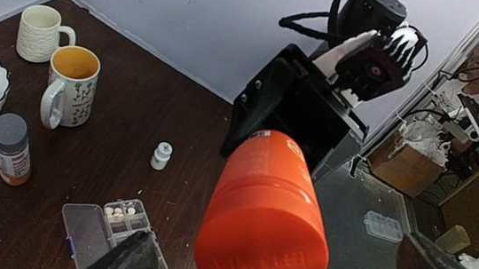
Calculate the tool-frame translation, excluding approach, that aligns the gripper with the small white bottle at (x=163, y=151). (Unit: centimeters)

19.6 cm to the left and 19.6 cm down

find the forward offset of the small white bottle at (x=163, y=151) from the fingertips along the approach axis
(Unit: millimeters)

339 mm

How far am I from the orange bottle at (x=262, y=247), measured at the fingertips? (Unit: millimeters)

6 mm

